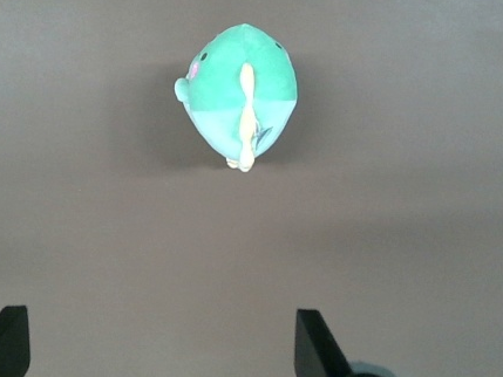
Query: I'd like to know the width of the green plush dinosaur. Roughly is fine.
Result: Edge to edge, the green plush dinosaur spans 0.11 meters.
